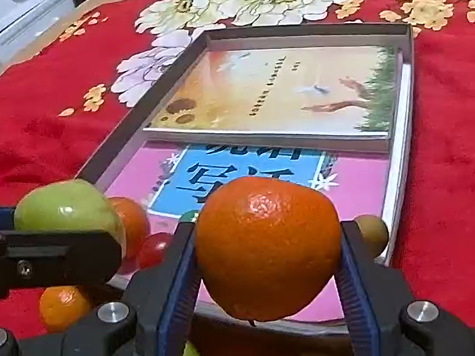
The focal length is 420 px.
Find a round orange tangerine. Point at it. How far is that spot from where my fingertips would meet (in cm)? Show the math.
Where the fingertips would meet: pixel (273, 240), depth ~ 12.9 cm
Round orange tangerine: pixel (268, 248), depth ~ 9.6 cm
Ahead = object depth - fingertip depth = 9.6 - 12.9 = -3.3 cm
Right of the fingertips ~ -0.1 cm
Down from the fingertips ~ -0.7 cm
Straight-line distance = sqrt(ahead**2 + right**2 + down**2) = sqrt((-3.3)**2 + (-0.1)**2 + (-0.7)**2) = 3.4 cm
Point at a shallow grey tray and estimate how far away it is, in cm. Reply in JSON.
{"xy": [400, 187], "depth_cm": 21.5}
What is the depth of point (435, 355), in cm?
6.3
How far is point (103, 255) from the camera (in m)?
0.130
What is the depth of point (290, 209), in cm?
10.1
